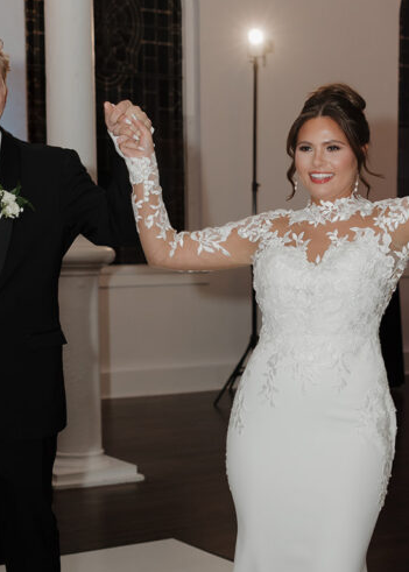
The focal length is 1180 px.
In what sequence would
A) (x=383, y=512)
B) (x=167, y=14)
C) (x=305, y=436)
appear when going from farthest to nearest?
1. (x=167, y=14)
2. (x=383, y=512)
3. (x=305, y=436)

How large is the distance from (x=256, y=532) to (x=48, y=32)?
3.91m

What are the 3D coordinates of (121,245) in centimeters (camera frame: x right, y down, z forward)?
(-19, -9, 270)

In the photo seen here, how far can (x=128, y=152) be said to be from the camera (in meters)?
2.61

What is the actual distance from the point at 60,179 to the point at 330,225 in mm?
666

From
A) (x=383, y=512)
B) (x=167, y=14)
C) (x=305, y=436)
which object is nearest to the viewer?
(x=305, y=436)

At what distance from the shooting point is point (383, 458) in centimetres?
252

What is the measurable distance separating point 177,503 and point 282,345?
2.98 metres

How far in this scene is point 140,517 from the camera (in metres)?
5.11

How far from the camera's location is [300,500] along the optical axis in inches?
96.7

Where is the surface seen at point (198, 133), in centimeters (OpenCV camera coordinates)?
(-5, -119, 938)

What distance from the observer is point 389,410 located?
8.45ft

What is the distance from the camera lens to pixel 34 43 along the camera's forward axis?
881 centimetres

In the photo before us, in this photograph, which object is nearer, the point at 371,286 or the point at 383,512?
the point at 371,286

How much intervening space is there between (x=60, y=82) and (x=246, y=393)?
138 inches

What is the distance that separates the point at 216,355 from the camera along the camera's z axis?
31.4 ft

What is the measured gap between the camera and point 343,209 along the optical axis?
262cm

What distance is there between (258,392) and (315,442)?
6.6 inches

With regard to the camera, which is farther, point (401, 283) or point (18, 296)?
point (401, 283)

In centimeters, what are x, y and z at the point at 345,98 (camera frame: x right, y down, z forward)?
(31, -41, 262)

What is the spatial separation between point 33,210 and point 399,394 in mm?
6622

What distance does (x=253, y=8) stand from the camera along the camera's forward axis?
31.6 ft

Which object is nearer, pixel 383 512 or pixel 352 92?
pixel 352 92
